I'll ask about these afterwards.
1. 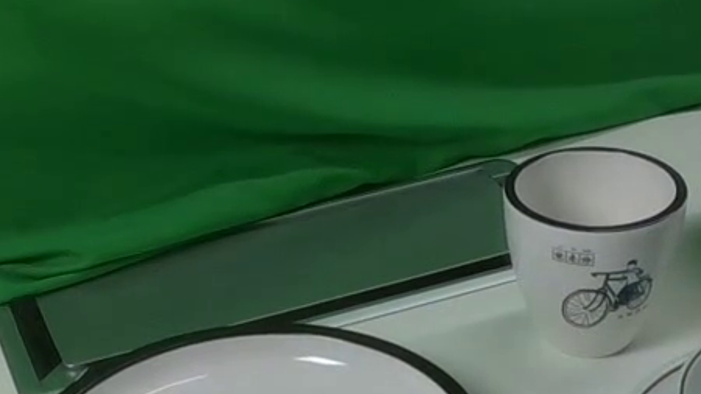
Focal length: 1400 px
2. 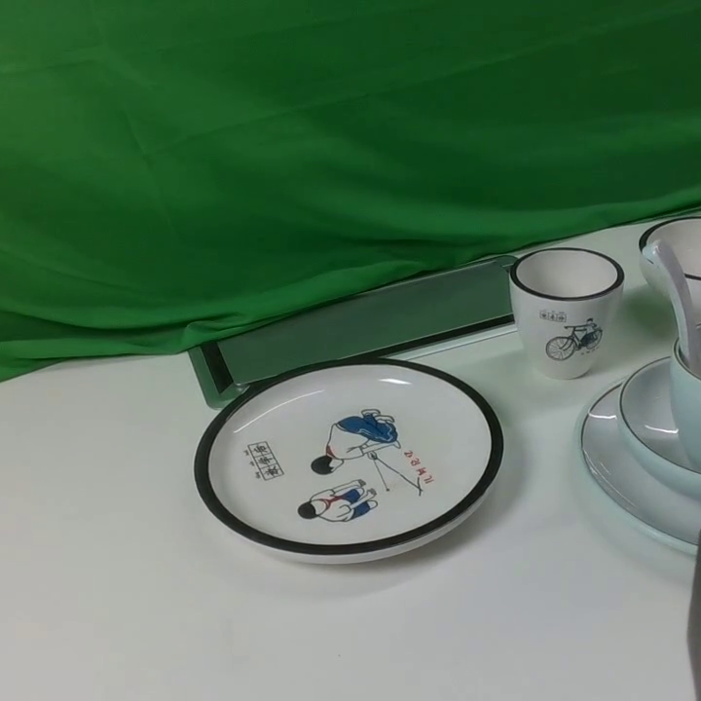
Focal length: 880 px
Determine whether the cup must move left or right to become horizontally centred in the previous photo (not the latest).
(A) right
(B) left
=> B
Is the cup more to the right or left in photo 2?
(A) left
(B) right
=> B
